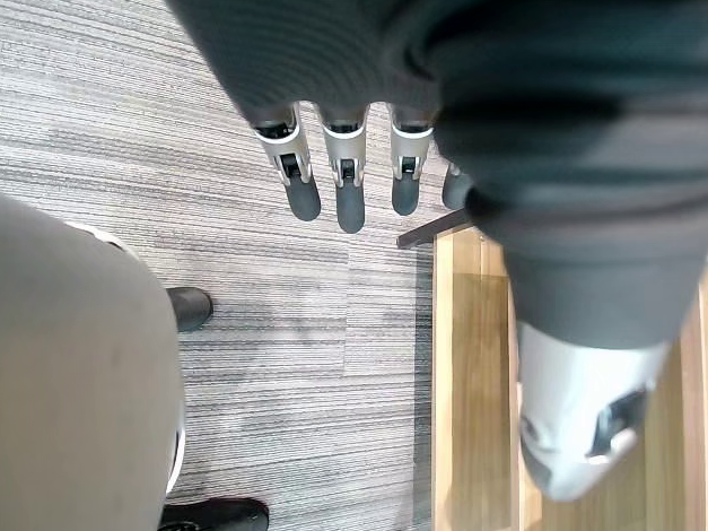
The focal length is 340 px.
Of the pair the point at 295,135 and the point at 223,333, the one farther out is the point at 223,333.
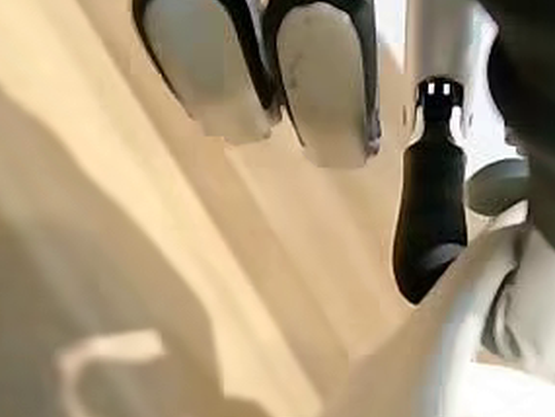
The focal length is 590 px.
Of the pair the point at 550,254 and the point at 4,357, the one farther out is the point at 4,357.
